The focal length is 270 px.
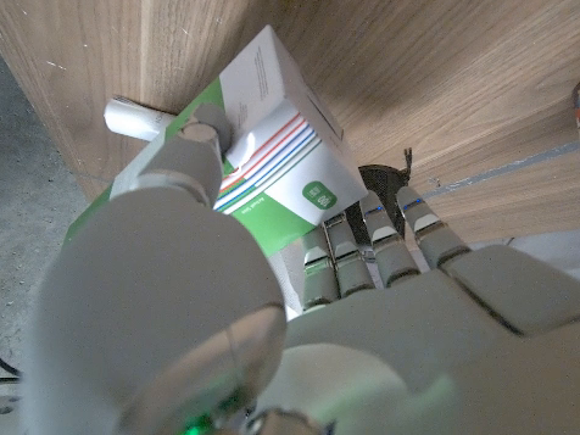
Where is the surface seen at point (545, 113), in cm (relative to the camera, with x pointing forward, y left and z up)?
(20.4, -21.3, 7.9)

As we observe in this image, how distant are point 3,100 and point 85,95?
0.607 m

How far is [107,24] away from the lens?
21.7 centimetres

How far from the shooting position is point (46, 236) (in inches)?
27.17

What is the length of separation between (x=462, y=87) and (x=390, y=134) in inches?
3.03

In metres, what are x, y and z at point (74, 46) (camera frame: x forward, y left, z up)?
(0.244, 0.171, 0.126)

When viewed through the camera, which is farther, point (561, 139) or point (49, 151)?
point (49, 151)

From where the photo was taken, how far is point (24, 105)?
71.9 cm

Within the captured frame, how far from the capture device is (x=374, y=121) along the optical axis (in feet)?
0.828

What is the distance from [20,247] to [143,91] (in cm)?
61.5

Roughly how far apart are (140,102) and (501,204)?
46.7cm

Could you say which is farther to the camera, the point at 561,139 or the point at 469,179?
the point at 469,179

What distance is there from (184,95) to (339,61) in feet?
0.501

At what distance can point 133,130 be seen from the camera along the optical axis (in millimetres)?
296

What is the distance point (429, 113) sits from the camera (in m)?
0.231

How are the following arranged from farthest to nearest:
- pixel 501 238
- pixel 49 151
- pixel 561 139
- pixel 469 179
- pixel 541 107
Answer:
pixel 49 151 → pixel 501 238 → pixel 469 179 → pixel 561 139 → pixel 541 107

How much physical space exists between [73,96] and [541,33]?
0.407 m

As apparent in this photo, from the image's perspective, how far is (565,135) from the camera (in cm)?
22.1

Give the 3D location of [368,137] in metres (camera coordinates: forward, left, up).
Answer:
(0.277, -0.083, 0.077)

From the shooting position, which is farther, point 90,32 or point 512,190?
point 512,190

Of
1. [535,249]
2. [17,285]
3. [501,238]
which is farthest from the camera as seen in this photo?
[17,285]

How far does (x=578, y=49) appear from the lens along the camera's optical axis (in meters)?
0.154

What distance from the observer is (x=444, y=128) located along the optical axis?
24.3 centimetres
